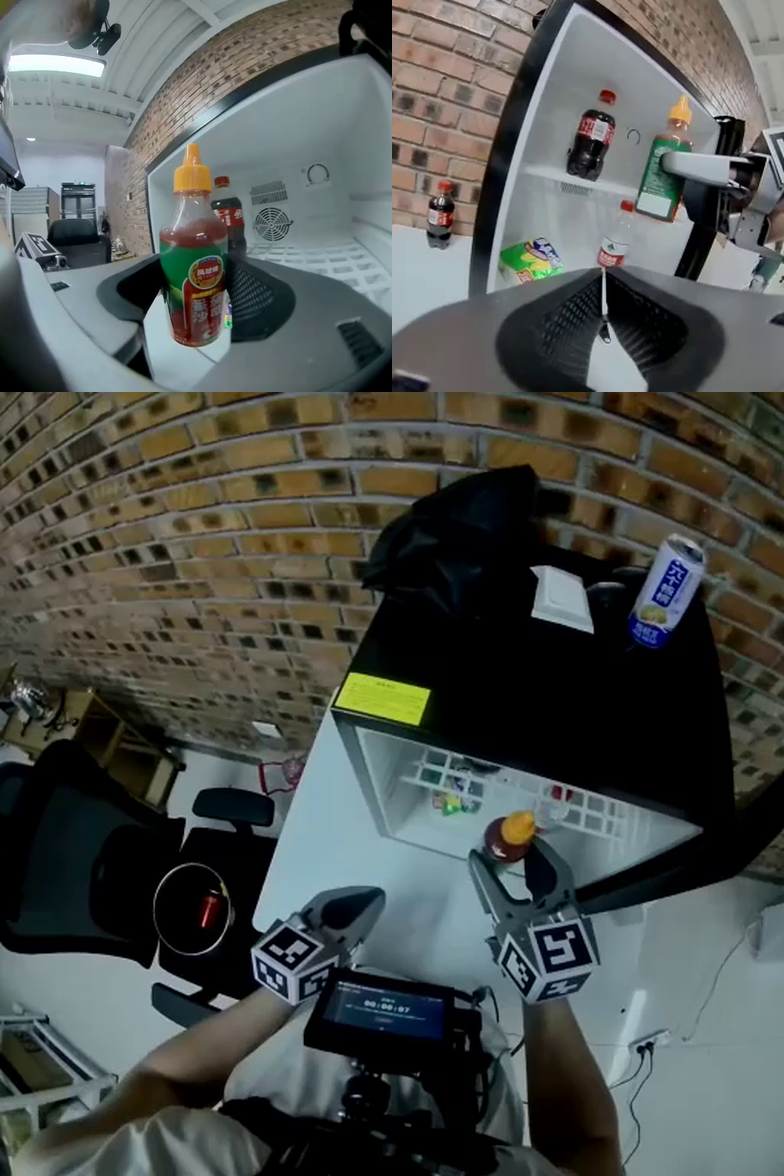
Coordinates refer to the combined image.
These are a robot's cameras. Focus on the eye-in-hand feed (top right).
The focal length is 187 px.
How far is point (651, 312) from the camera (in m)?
0.068
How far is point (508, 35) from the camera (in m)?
0.394
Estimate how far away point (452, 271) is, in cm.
28.6
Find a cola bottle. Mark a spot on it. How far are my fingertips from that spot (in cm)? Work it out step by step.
Where the fingertips would meet: at (609, 264), depth ~ 11.0 cm
Cola bottle: at (591, 136), depth ~ 30.2 cm
Ahead = object depth - fingertip depth = 30.2 - 11.0 = 19.2 cm
Right of the fingertips ~ -1.6 cm
Down from the fingertips ~ -12.1 cm
Distance = sqrt(ahead**2 + right**2 + down**2) = sqrt(19.2**2 + (-1.6)**2 + (-12.1)**2) = 22.8 cm
